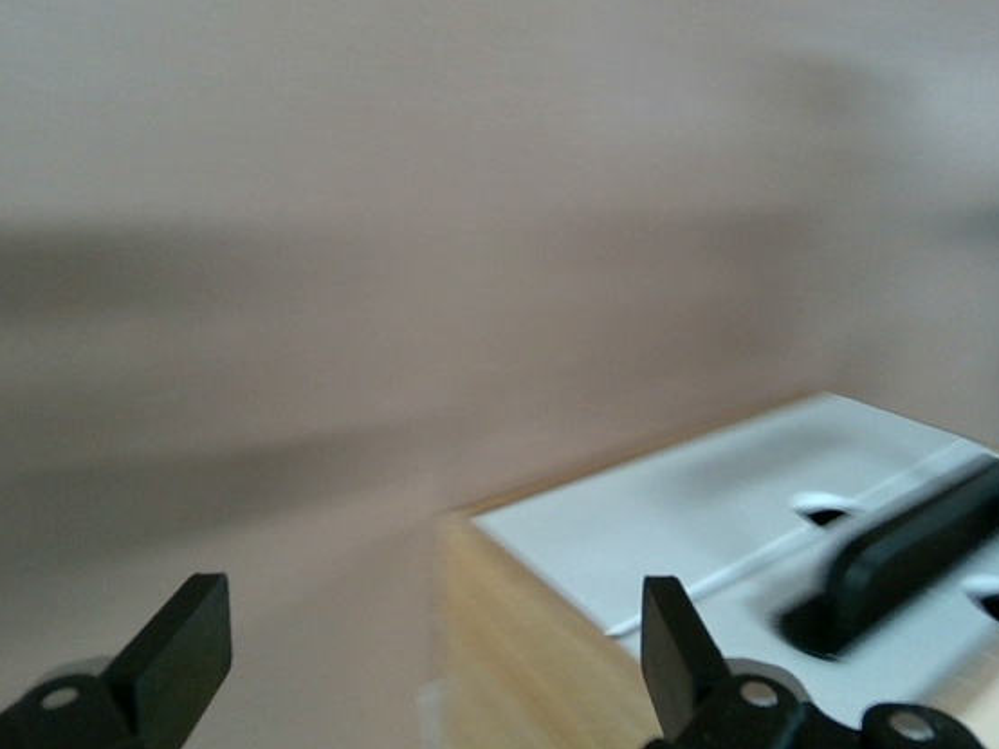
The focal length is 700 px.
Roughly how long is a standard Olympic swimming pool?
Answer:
A standard Olympic swimming pool is 50 metres long.
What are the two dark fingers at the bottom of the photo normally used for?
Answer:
They are normally used for gripping and holding objects.
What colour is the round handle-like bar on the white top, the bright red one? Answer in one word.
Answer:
Black
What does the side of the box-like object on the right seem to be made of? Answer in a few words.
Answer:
Light-coloured wood
Which way must you shift to be aligned with the handle at pixel (x=907, y=549): left or right?
Answer:
right
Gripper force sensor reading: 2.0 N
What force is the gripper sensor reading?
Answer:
The gripper force sensor reads 2.0 N.
How much approach distance remains between the fingertips and the handle at pixel (x=907, y=549), in cm? Number only.
Answer:
11.5
